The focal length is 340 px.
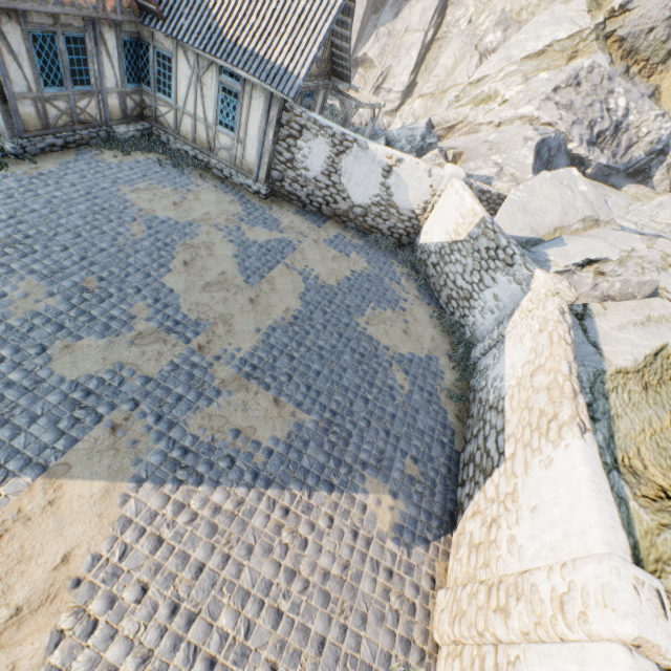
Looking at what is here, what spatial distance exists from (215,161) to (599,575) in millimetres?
14181

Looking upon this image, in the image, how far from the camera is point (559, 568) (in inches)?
150

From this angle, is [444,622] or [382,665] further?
[444,622]

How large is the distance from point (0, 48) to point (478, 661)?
49.5ft

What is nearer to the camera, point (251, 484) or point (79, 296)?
point (251, 484)

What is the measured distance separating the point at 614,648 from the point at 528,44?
32.5 metres

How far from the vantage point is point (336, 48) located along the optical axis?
11.9 metres

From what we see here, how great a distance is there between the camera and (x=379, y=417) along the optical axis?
7.59 meters

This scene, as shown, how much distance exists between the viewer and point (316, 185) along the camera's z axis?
12.2 m

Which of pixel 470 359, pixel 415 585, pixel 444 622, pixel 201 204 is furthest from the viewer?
pixel 201 204

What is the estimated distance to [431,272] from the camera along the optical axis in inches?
478

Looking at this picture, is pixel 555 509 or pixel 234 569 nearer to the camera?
pixel 555 509

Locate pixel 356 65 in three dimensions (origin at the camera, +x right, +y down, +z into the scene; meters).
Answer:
(2.37, -29.77, 37.00)

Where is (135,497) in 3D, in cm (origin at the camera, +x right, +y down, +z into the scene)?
(-304, 246, 511)

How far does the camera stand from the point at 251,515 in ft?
17.9

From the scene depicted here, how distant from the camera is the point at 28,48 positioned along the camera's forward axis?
8.36 m

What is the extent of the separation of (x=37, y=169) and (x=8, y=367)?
22.2ft

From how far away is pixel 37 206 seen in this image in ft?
27.3

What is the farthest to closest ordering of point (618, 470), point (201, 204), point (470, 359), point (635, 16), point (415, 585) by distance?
1. point (635, 16)
2. point (201, 204)
3. point (470, 359)
4. point (618, 470)
5. point (415, 585)

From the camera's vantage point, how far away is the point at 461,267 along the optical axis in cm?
1080

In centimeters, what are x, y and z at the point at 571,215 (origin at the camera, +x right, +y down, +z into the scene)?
(801, -407, 1137)

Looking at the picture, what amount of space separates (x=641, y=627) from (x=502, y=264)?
8.10 metres

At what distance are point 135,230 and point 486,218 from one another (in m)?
9.94
